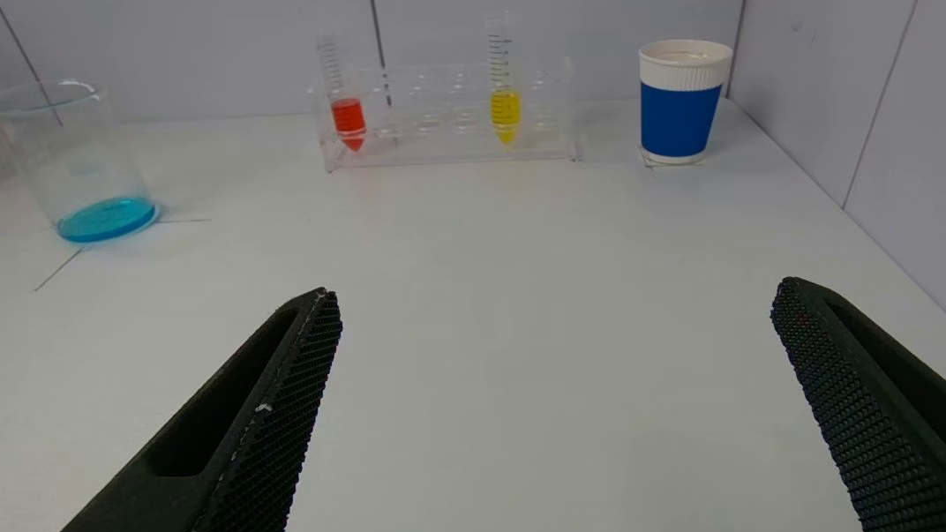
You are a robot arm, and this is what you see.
Tell me how long the cup near (686,64) is, end to end. 109 mm
